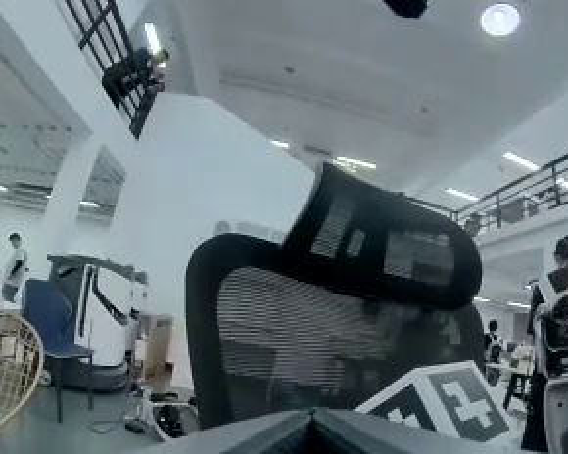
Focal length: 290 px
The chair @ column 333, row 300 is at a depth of 36 cm.
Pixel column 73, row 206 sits 257 cm from the camera.
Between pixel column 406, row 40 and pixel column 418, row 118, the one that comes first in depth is pixel column 406, row 40.
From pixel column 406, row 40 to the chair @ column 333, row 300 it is 568 cm.
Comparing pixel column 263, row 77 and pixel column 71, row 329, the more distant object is pixel column 263, row 77.
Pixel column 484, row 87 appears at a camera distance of 452 cm.
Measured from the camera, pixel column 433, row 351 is 40 cm away.
